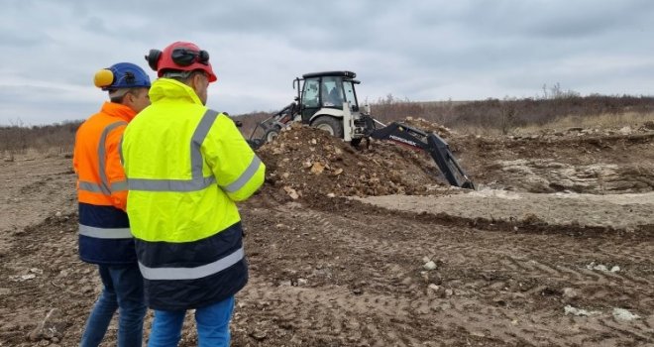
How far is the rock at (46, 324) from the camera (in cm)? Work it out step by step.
Edges: (57, 308), (31, 340)
True size ≈ 32.7 cm
Size in pixels = √((57 − 31)² + (340 − 308)²) = 41 px
Focal length ≈ 480 px
Depth = focal length × true size / size in pixels = 480 × 32.7 / 41 = 382.8 cm
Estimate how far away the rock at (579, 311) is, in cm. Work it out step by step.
Edges: (563, 308), (601, 313)
True size ≈ 31.8 cm
Size in pixels = √((601 − 563)² + (313 − 308)²) = 38 px
Depth = focal length × true size / size in pixels = 480 × 31.8 / 38 = 401.7 cm
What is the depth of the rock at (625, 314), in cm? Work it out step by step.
Edges: (612, 311), (640, 317)
True size ≈ 23.1 cm
Size in pixels = √((640 − 612)² + (317 − 311)²) = 29 px
Depth = focal length × true size / size in pixels = 480 × 23.1 / 29 = 382.3 cm
